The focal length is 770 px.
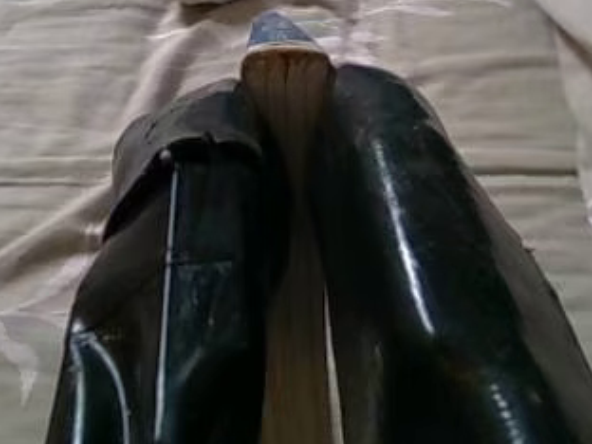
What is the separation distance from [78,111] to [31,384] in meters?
0.18

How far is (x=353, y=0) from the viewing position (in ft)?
1.68

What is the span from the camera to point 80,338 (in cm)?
6.6

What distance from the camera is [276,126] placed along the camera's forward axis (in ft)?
0.29

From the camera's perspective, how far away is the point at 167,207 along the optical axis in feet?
0.22

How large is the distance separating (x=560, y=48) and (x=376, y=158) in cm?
39.4

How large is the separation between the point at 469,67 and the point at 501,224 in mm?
420

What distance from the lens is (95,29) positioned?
1.702 feet

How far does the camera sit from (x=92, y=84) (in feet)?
1.62

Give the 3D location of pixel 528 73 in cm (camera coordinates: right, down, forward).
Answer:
(13.9, -9.0, 45.7)

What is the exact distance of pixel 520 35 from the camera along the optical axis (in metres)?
0.47

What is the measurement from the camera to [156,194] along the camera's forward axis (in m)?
0.07

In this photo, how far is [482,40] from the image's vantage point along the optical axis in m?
0.48

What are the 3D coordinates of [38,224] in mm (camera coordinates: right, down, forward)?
(-152, 2, 438)

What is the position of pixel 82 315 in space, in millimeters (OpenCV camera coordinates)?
(-19, 8, 67)

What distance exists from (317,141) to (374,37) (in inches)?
16.72
